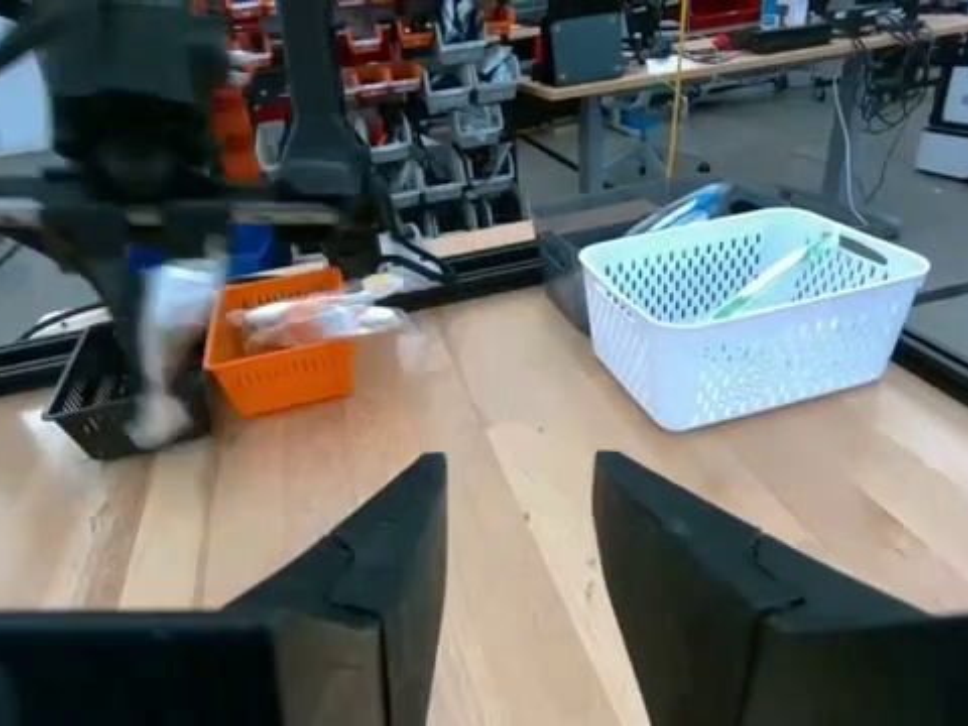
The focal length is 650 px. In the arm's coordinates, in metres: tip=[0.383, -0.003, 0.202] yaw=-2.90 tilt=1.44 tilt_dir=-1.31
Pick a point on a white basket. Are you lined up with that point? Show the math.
White basket: at (704, 372)
Spot straight below the gripper: below the image
Error right in the image ≈ 0.123 m
Error up in the image ≈ 0.263 m
Image right, in the arm's axes = (cos(yaw), sin(yaw)) = (cos(-2.90), sin(-2.90)) = (-0.971, -0.239)
Image up, in the arm's axes = (-sin(yaw), cos(yaw)) = (0.239, -0.971)
Move = error right × image right + error up × image up = 0.123 × (-0.971, -0.239) + 0.263 × (0.239, -0.971) = (-0.057, -0.285) m
Target = tip + move = (0.383, -0.003) + (-0.057, -0.285) = (0.326, -0.288) m
Length of the move = √((-0.057)² + (-0.285)²) = 0.291 m
Lined up (within 0.02 m)? 0.291 ≥ 0.02, so no
